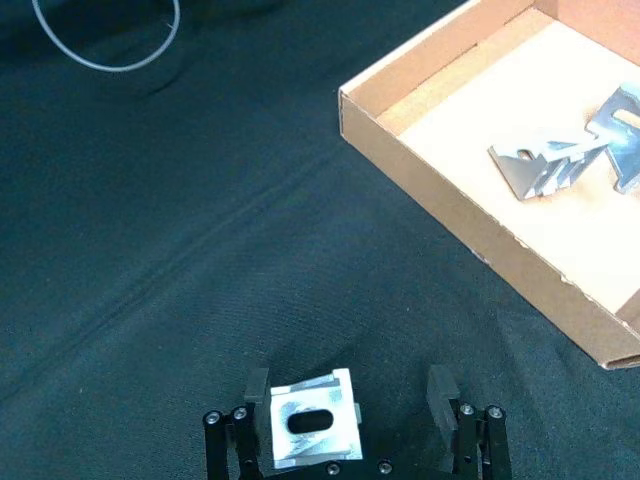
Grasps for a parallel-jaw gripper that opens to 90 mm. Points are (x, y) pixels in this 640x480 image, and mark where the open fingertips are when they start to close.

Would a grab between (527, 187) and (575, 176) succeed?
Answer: No

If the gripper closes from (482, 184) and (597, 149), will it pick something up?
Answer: Yes

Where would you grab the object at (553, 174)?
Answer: [[541, 149], [548, 219]]

